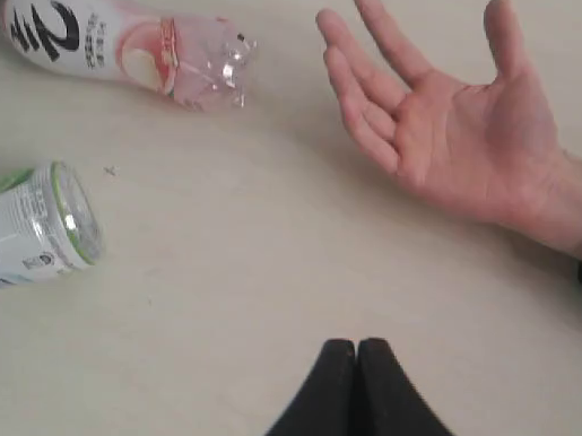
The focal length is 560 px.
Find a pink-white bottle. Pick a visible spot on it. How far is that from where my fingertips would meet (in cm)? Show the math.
Where the fingertips would meet: pixel (350, 373), depth ≈ 12.0 cm
Pink-white bottle: pixel (67, 26), depth ≈ 37.9 cm
Forward = object depth - fingertip depth = 37.9 - 12.0 = 25.9 cm
Right of the fingertips ≈ -19.2 cm
Down from the fingertips ≈ -16.6 cm
Distance = sqrt(forward^2 + right^2 + down^2) = sqrt(25.9^2 + (-19.2)^2 + (-16.6)^2) = 36.3 cm
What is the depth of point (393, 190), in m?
0.409
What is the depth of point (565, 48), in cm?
47.5
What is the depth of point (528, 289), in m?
0.384
